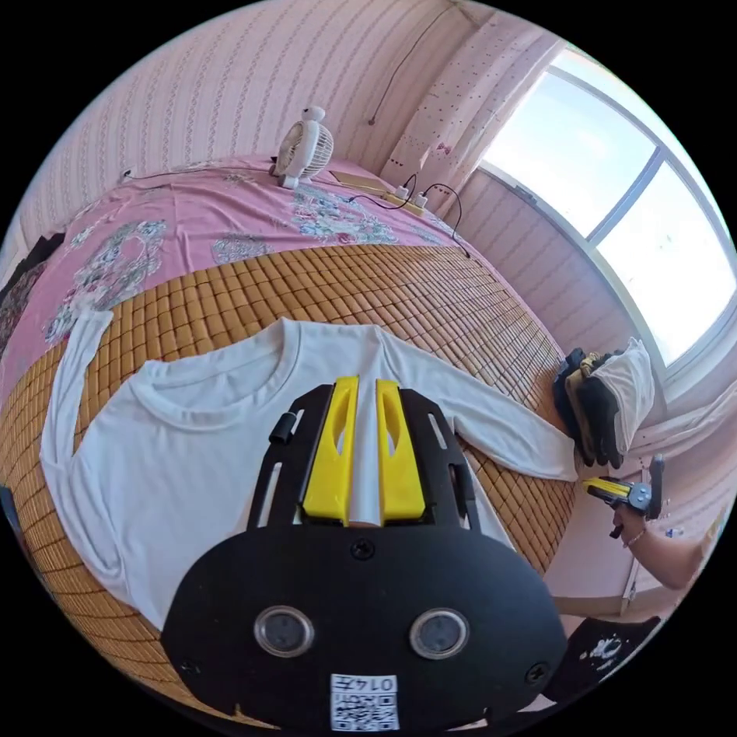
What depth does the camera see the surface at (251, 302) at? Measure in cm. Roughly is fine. The depth is 30 cm.
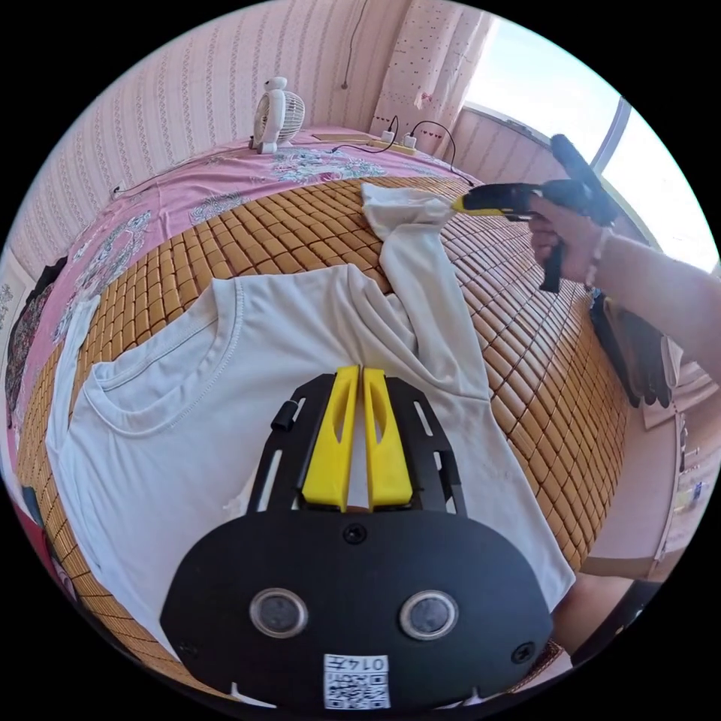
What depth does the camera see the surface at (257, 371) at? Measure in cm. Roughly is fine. The depth is 16 cm.
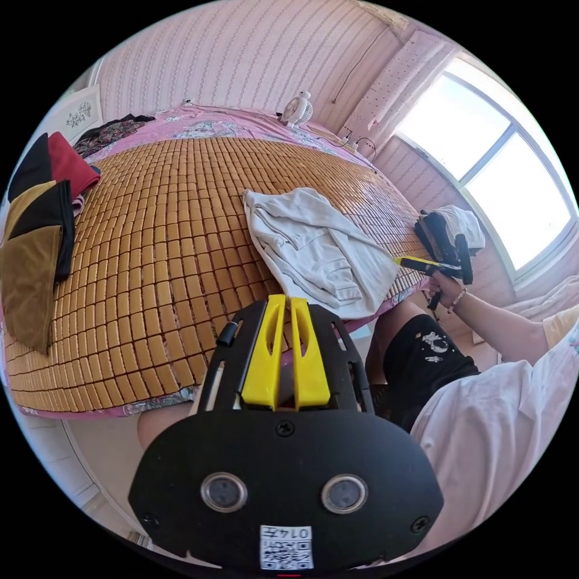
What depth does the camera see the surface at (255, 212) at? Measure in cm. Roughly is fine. The depth is 30 cm.
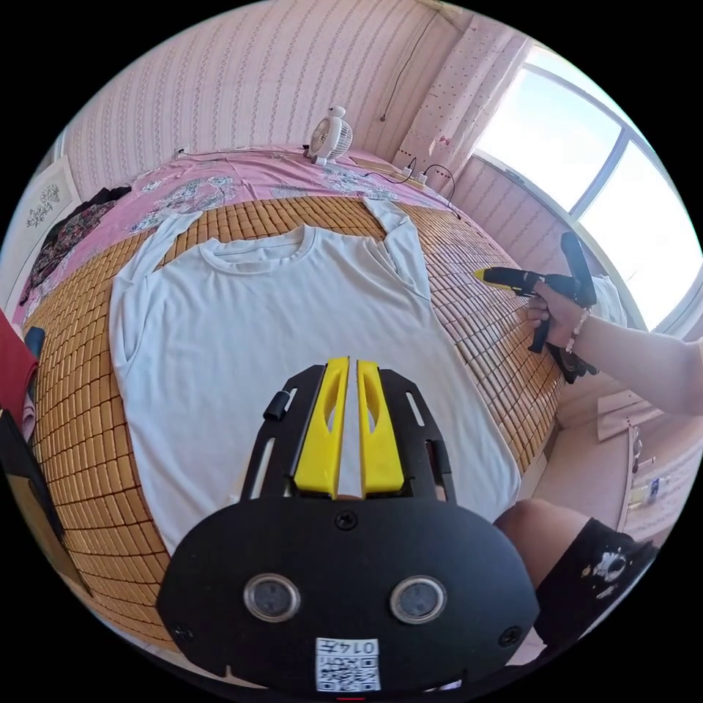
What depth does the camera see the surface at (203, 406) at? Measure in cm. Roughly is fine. The depth is 19 cm.
